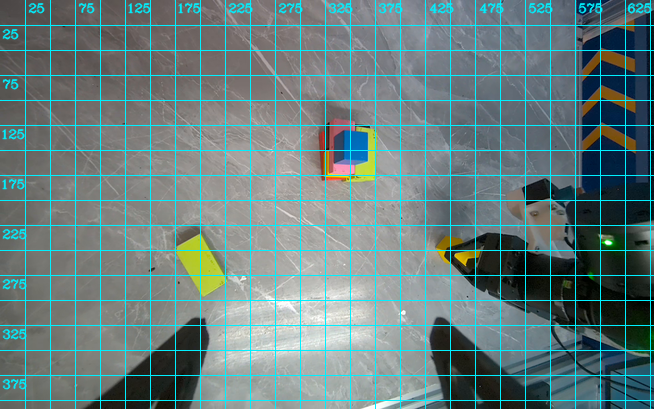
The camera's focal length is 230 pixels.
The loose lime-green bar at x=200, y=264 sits 25.5 centimeters from the camera.
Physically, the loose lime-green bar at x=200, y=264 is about 6.0 centimeters in length.
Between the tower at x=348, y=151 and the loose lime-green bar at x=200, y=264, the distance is 20.0 centimeters.
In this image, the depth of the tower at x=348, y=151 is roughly 24.5 centimeters.
